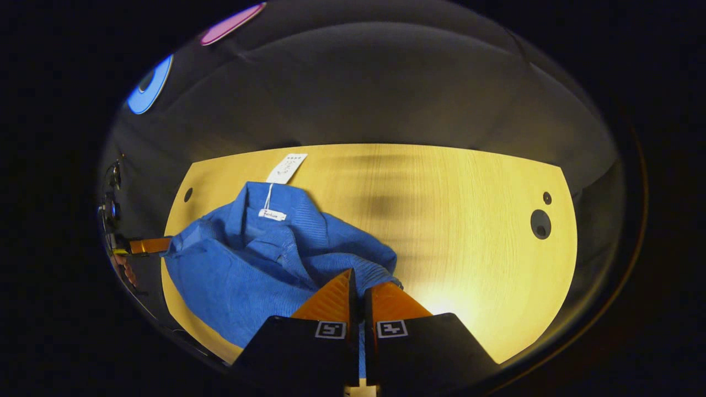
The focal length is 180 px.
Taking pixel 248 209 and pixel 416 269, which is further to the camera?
pixel 248 209

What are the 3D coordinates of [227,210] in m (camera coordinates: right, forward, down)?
(-0.265, 0.299, 0.019)

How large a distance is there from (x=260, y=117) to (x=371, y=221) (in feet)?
0.923

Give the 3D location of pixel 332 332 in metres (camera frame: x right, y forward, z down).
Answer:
(-0.010, 0.057, 0.065)

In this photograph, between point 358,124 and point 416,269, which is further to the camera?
point 358,124

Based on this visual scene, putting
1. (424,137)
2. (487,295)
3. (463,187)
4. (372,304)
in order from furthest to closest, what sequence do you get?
(424,137), (463,187), (487,295), (372,304)

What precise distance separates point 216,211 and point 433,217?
423mm

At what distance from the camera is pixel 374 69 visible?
0.152 meters

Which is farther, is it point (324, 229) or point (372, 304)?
point (324, 229)

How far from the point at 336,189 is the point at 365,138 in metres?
0.119

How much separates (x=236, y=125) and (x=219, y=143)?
120 millimetres

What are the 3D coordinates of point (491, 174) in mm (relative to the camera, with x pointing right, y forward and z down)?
(235, 233, -55)

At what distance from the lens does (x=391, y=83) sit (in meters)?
0.171

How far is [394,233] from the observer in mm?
224

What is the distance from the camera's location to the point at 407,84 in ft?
0.546

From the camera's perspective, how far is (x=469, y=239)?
19.8cm

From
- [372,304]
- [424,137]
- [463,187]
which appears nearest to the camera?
[372,304]

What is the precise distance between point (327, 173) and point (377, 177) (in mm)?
84

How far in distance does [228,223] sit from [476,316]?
44.2 centimetres

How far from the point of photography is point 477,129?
212 millimetres

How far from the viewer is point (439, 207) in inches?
9.00

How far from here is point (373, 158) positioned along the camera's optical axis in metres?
0.289

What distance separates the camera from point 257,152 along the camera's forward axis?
14.57 inches
